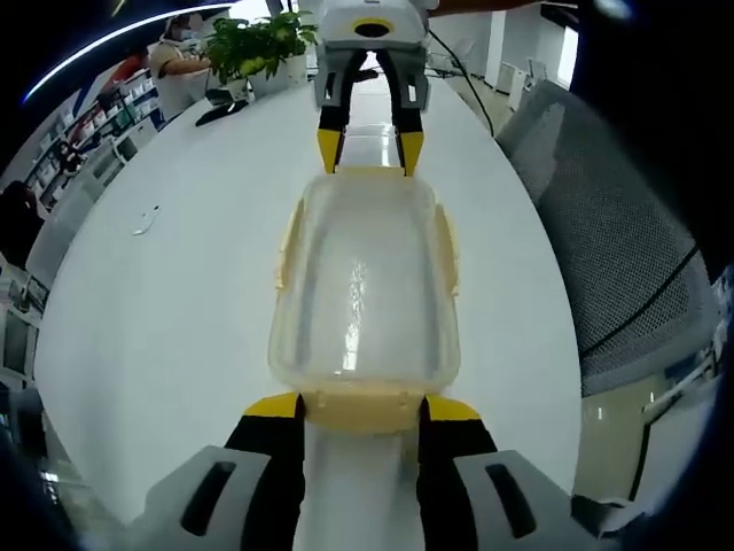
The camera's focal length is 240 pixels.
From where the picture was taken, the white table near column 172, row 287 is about 20.9 cm away.
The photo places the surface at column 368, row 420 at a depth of 10.6 cm.
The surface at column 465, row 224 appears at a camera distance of 23.4 cm.
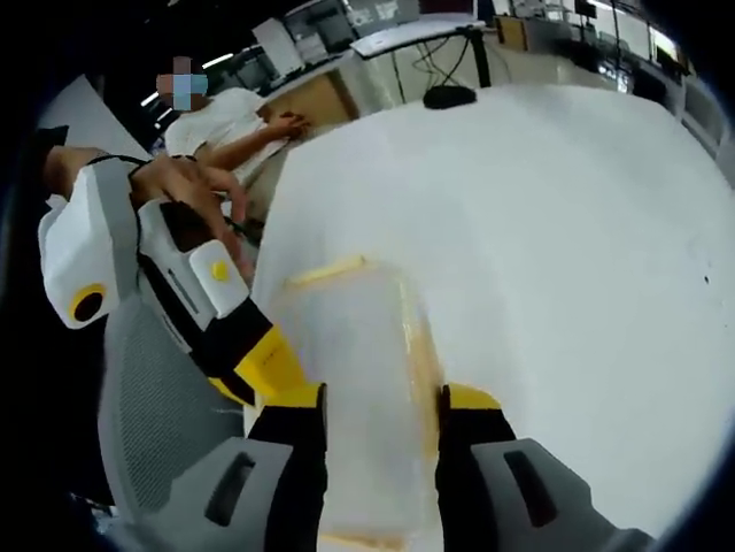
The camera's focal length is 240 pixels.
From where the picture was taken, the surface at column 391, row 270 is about 22.7 cm away.
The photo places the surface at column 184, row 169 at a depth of 9.7 cm.
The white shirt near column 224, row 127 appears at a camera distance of 63.2 cm.
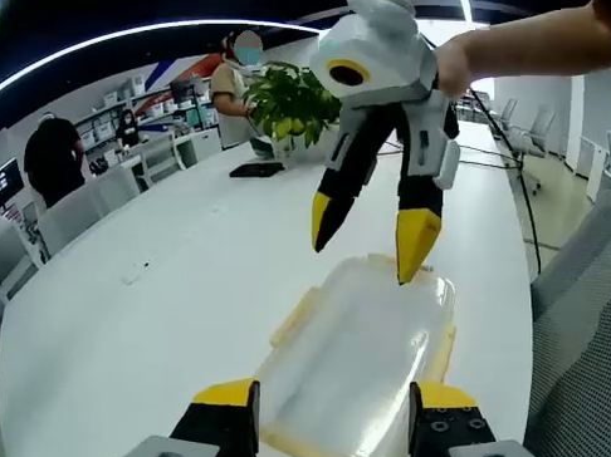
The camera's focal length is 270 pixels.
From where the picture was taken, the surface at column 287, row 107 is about 69.6 cm away.
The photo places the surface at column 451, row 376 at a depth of 18.3 cm.
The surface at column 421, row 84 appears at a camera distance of 14.3 cm.
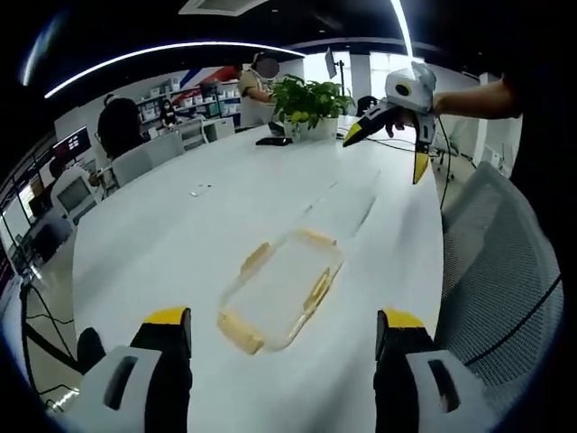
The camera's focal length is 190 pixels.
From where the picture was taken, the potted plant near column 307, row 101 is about 69.9 cm away.
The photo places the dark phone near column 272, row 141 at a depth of 82.2 cm.
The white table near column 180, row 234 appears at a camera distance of 34.9 cm.
